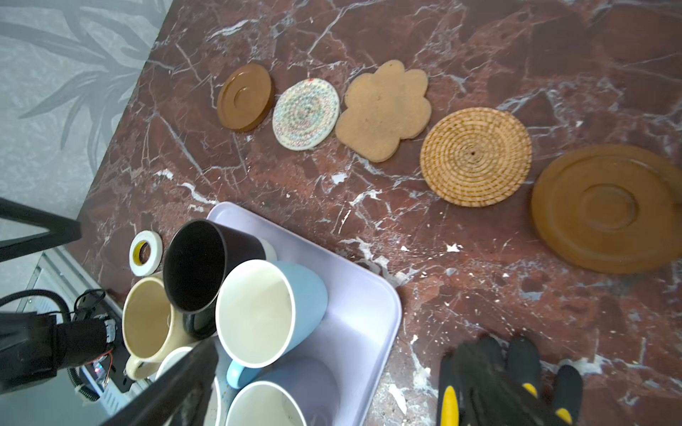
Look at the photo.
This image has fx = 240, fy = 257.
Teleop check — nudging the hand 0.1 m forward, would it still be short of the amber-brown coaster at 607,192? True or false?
true
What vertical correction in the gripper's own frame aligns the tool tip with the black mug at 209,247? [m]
0.079 down
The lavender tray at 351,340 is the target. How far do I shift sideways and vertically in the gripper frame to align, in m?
0.025 right and 0.157 down
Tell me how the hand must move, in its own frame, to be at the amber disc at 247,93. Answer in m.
0.135 left, 0.075 up and 0.380 forward
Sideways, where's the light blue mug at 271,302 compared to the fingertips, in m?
0.065 left
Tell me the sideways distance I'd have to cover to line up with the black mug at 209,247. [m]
0.146 left
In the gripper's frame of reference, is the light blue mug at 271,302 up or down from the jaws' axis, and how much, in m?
0.116 down
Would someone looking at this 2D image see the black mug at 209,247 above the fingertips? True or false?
true
